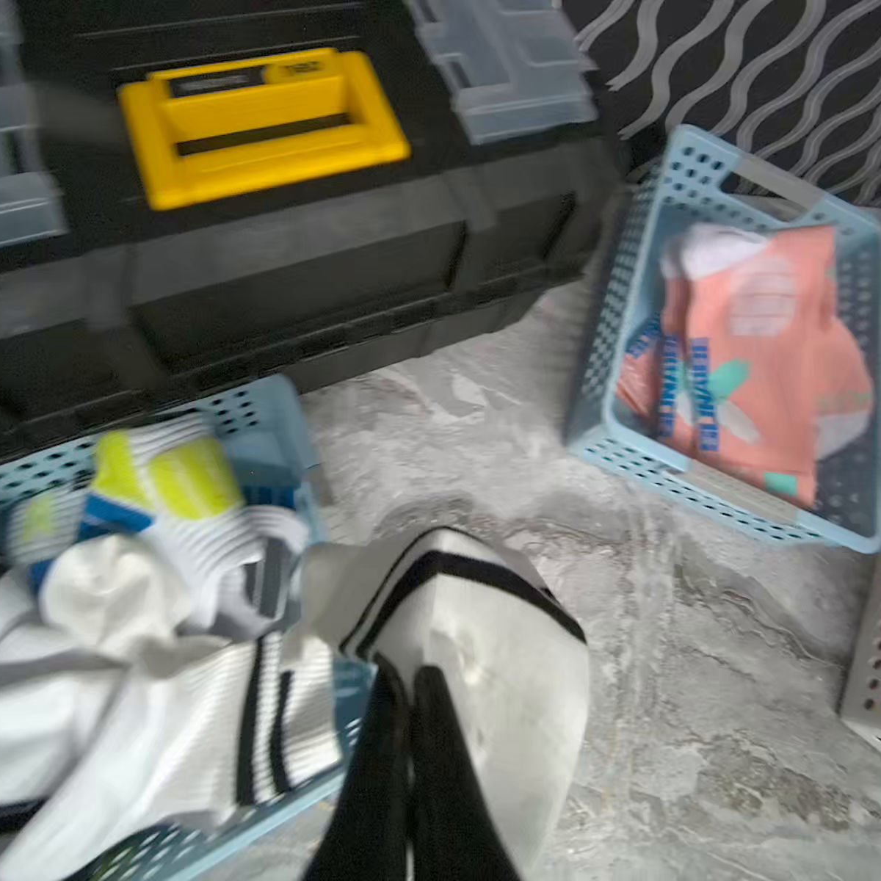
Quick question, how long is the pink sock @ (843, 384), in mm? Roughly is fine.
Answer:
About 83 mm.
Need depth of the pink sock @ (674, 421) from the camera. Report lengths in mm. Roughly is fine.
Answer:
389 mm or so.
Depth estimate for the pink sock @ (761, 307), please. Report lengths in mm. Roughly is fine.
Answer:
I'd estimate 367 mm.
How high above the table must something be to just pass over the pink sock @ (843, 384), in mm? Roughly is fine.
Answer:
Its top is 110 mm up.
